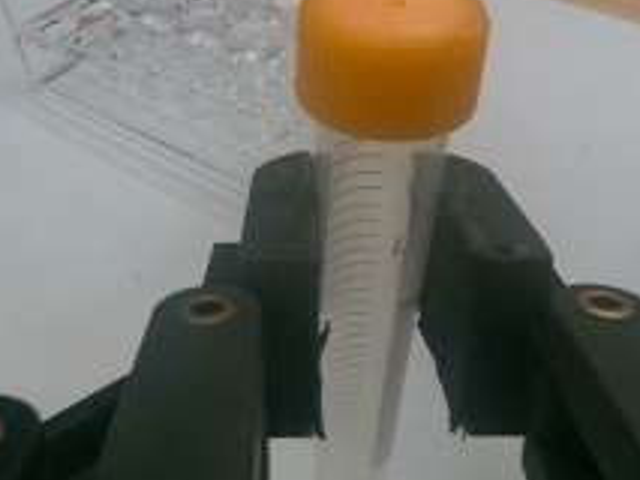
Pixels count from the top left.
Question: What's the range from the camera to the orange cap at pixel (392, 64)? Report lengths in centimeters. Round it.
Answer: 6

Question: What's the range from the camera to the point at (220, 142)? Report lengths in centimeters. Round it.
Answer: 27

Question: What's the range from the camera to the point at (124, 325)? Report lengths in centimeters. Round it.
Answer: 23

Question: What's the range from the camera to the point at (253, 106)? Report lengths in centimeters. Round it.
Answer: 26

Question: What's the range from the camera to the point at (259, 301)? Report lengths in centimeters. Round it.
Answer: 8

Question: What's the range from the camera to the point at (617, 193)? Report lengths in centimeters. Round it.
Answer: 27

